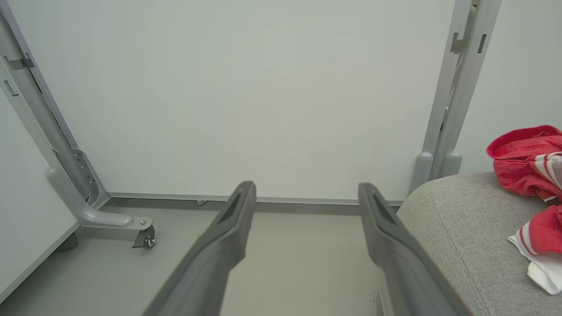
How far does the surface at (556, 134) sit from the surface at (34, 120), in cm? Roughly is fine.
102
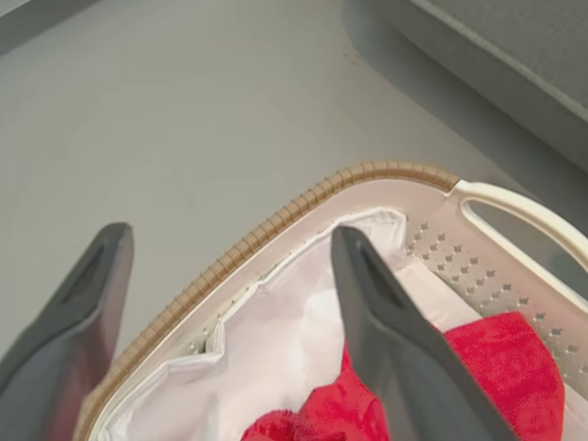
How far does the surface at (144, 247) sit from the surface at (247, 337), in cm? Roughly is fine.
18
